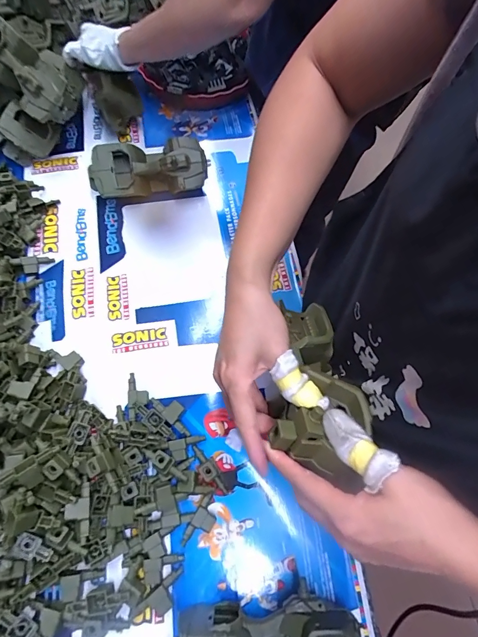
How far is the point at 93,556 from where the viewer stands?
0.40 metres

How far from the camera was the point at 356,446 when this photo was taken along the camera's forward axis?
0.25 metres

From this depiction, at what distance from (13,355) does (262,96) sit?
57.0 centimetres

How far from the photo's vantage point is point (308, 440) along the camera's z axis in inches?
10.32

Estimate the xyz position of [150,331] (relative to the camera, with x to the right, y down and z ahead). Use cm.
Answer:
(-12.5, 1.9, 52.7)

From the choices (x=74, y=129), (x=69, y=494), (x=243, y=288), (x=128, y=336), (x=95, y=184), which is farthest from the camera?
(x=74, y=129)

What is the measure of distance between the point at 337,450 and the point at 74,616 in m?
0.34

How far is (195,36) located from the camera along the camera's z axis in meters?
0.49

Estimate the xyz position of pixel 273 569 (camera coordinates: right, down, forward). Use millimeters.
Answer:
(40, 287, 425)

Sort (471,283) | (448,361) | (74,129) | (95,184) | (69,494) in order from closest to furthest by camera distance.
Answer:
(471,283) < (448,361) < (69,494) < (95,184) < (74,129)

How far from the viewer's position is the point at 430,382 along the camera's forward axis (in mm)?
219

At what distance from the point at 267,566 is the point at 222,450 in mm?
136

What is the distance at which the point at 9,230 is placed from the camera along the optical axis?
1.786ft

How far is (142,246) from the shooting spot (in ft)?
2.12

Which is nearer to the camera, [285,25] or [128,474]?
[128,474]

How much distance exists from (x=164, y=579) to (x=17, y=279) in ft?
1.43

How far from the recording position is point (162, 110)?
706 millimetres

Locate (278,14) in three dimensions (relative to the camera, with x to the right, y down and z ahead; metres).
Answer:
(0.056, -0.433, 0.528)

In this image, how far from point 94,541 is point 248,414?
0.28 meters

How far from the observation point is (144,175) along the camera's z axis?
0.58 m

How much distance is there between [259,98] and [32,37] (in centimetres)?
37.9

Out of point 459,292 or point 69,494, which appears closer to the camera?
point 459,292

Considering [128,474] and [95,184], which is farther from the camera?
[95,184]
